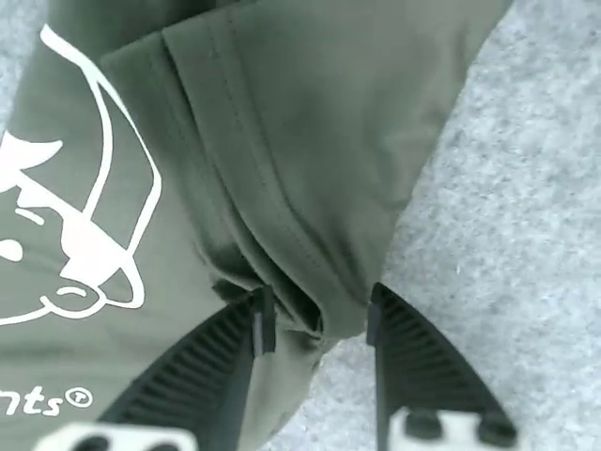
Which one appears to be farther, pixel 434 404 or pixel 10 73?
pixel 10 73

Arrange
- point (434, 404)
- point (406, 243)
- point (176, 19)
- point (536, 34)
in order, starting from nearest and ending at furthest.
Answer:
1. point (434, 404)
2. point (176, 19)
3. point (536, 34)
4. point (406, 243)

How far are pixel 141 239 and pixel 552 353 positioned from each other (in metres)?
0.193

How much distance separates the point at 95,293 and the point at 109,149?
6.1 centimetres

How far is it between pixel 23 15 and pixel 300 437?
0.218m

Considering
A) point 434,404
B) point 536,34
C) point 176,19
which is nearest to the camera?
point 434,404

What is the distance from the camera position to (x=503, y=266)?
0.183 meters

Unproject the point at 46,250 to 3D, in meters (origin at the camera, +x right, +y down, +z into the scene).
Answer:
(-0.094, 0.009, 0.158)

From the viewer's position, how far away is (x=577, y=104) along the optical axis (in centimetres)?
15.6

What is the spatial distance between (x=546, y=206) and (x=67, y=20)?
7.27 inches

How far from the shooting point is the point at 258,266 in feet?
0.488

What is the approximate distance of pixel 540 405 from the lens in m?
0.216

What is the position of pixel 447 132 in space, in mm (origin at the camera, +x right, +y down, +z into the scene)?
(55, -35, 159)

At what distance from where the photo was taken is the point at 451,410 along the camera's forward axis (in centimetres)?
8.1

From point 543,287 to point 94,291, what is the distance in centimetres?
18.9

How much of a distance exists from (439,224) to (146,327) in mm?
126

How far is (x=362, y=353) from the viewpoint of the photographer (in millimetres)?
200

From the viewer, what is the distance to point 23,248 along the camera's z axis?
0.161 metres

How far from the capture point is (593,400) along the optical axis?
216 mm

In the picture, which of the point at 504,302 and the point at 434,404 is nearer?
the point at 434,404

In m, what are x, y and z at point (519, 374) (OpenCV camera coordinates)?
(0.108, 0.072, 0.207)

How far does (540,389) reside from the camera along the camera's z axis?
21.2 cm

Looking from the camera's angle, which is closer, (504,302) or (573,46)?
(573,46)
